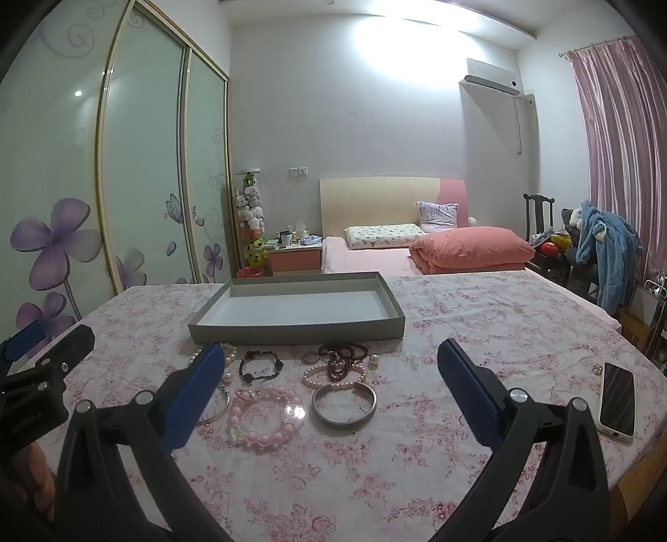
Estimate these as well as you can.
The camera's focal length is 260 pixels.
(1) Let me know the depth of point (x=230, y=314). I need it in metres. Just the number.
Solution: 0.450
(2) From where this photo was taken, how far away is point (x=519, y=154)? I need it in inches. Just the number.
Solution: 87.4
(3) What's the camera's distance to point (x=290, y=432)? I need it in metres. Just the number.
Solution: 0.209
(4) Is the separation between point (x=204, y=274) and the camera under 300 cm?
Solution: Yes.
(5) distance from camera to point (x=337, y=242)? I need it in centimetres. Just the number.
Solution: 225.6
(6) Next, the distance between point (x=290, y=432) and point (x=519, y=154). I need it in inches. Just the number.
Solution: 134.8
